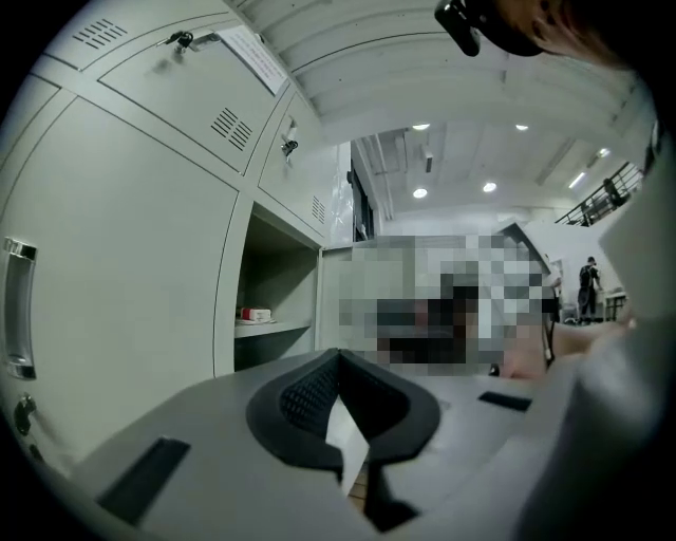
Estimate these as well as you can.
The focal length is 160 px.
Question: Say how much deeper the spot at 380,228 sits than the spot at 192,296.
[A] 12.7 m [B] 57.2 m [C] 6.0 m [D] 27.0 m
Answer: C

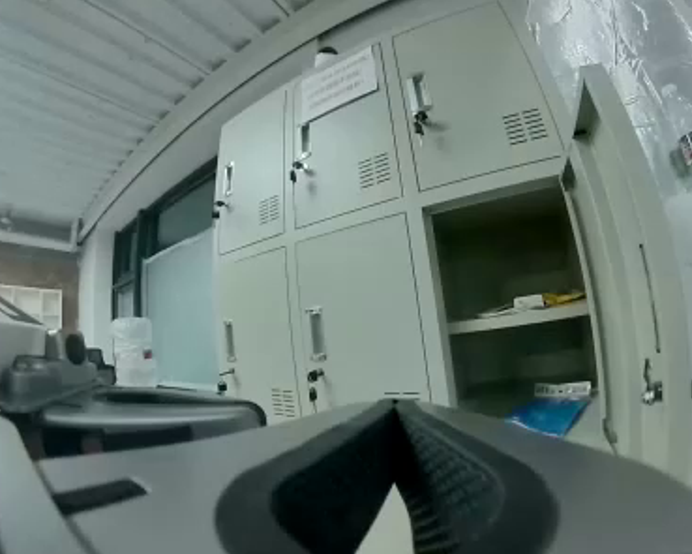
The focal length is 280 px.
Question: Say how much deeper the spot at 137,261 sits than the spot at 205,288.
[A] 1.9 m [B] 0.6 m [C] 1.1 m [D] 0.3 m
Answer: B

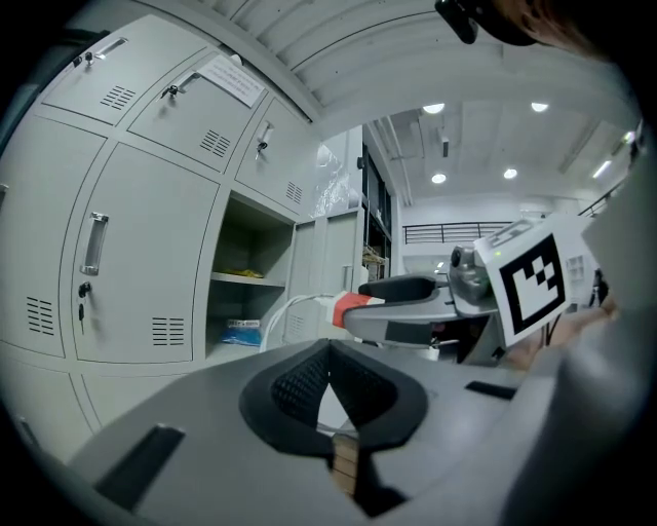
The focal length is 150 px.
Question: Say how much deeper the spot at 416,246 sits than the spot at 345,385.
[A] 11.1 m [B] 5.7 m [C] 2.9 m
Answer: B

